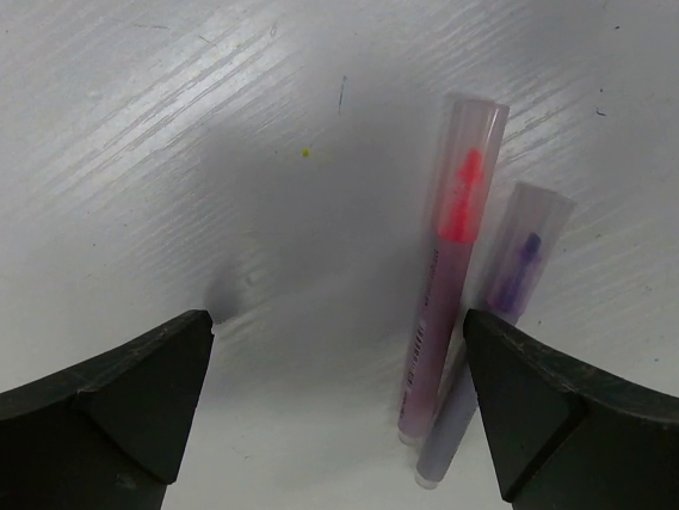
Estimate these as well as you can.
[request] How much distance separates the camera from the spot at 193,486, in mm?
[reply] Around 186 mm
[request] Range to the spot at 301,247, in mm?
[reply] Around 144 mm
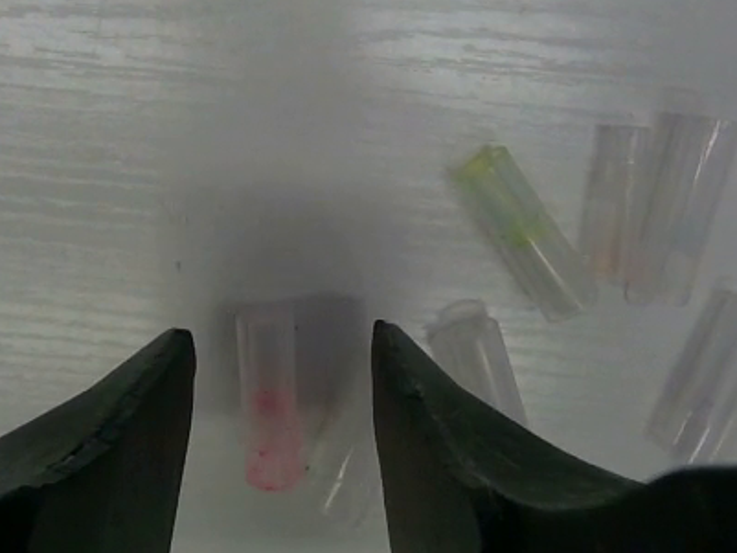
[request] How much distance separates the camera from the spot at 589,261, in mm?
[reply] Around 167 mm
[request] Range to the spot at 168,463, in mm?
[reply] Around 120 mm
